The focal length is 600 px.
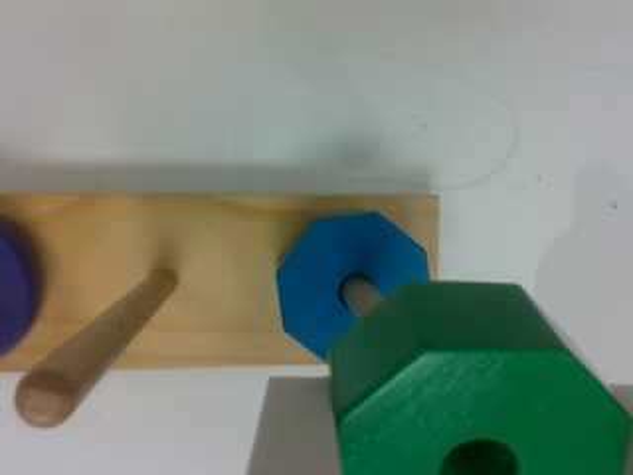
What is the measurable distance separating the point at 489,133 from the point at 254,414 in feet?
0.631

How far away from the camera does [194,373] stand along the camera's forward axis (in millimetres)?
317

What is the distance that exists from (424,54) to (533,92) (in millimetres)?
60

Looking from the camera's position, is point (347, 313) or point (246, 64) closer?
point (347, 313)

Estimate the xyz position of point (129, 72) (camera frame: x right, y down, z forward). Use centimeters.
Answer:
(-9.3, -8.1, 30.2)

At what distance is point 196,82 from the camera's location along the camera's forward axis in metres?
0.304

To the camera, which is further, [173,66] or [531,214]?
[531,214]

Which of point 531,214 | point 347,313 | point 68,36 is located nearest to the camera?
point 347,313

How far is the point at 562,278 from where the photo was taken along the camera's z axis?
32.8 cm

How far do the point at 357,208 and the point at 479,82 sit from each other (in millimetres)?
93

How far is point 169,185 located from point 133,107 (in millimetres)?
41

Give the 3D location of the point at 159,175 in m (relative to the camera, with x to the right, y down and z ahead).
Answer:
(-0.080, -0.031, 0.307)

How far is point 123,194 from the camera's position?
293 millimetres

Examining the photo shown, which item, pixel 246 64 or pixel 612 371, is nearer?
pixel 246 64

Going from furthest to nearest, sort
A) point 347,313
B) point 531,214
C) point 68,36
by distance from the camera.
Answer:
1. point 531,214
2. point 68,36
3. point 347,313

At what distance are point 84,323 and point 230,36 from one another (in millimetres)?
158

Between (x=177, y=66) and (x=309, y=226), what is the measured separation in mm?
108

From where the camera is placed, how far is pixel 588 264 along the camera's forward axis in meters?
0.328

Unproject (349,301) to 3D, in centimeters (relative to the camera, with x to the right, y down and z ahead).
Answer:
(1.3, 2.8, 25.8)

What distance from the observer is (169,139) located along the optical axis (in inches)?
12.04

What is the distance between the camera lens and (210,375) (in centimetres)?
31.8

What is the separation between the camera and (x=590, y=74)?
0.319m

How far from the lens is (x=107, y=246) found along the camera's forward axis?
11.54 inches
